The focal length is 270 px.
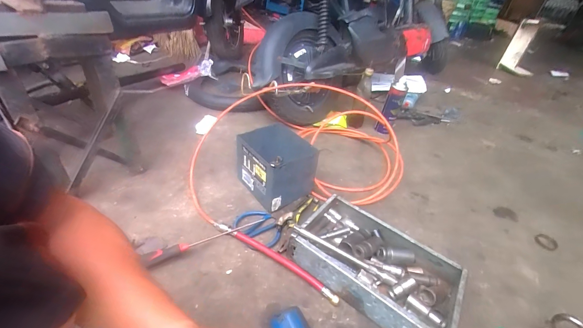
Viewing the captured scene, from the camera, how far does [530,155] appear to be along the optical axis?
1120 millimetres

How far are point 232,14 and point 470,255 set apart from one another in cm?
145.4

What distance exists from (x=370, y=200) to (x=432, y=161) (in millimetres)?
366

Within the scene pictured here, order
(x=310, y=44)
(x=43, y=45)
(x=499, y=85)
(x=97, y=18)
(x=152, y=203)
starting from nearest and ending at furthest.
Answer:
(x=43, y=45) → (x=97, y=18) → (x=152, y=203) → (x=310, y=44) → (x=499, y=85)

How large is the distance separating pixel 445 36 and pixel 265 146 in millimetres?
1088

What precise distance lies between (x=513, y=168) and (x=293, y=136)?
0.900 m

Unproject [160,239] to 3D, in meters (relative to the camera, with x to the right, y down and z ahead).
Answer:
(-0.301, 0.173, 0.630)

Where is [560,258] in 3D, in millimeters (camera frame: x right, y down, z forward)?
(756, 267, 774)

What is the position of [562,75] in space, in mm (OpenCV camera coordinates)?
(1881, -612, 1908)

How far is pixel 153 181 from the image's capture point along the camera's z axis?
78.9 centimetres

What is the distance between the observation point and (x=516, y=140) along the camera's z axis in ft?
3.893

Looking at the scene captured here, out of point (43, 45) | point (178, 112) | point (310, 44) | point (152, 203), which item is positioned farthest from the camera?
point (178, 112)

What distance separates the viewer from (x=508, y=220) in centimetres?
81.4

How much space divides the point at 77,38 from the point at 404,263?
83.0cm

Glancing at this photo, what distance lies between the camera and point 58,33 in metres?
0.520

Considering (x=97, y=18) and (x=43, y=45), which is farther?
(x=97, y=18)

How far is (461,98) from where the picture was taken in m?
1.367

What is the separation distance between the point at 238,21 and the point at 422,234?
1.323 m

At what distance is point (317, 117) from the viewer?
42.51 inches

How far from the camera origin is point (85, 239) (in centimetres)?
27.6

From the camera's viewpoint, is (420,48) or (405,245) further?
(420,48)

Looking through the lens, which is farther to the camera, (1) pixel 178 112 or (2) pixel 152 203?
(1) pixel 178 112

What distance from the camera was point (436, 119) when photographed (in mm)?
1214
